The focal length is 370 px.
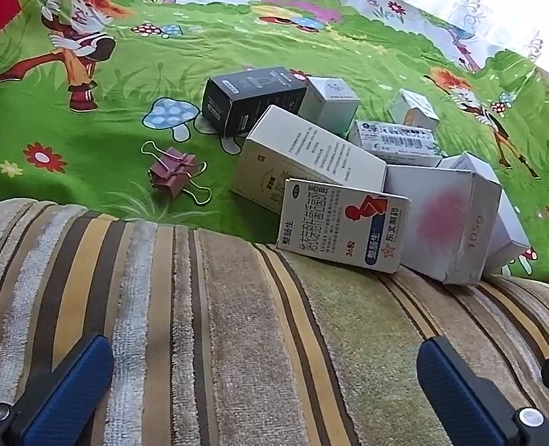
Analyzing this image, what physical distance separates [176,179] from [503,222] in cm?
22.4

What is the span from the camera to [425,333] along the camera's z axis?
154mm

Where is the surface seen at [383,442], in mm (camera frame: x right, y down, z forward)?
(36, 72, 101)

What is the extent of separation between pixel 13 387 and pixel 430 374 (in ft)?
0.436

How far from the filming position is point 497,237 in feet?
0.699

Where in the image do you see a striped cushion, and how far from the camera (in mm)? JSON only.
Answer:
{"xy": [248, 354], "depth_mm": 121}

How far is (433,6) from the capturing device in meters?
0.678

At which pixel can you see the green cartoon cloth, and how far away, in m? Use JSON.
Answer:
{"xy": [46, 128], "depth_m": 0.242}

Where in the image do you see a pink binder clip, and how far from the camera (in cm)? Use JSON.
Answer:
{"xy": [179, 173], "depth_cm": 24.2}

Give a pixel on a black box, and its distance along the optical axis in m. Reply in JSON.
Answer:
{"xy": [254, 99], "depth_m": 0.283}

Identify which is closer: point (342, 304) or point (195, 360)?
point (195, 360)

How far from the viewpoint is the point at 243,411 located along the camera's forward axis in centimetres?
10.2

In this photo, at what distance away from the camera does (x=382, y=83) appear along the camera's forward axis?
0.456 m

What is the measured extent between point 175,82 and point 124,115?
74 mm

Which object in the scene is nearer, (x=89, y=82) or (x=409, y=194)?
(x=409, y=194)

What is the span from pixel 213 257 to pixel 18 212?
0.109 m

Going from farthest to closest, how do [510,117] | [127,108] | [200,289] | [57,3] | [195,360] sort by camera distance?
[510,117], [57,3], [127,108], [200,289], [195,360]

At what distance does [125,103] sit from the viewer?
0.965 ft

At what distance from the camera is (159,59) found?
0.353 metres

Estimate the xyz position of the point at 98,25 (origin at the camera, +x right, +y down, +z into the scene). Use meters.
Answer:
(-0.217, -0.247, 0.369)

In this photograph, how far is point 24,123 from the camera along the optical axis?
0.743 ft
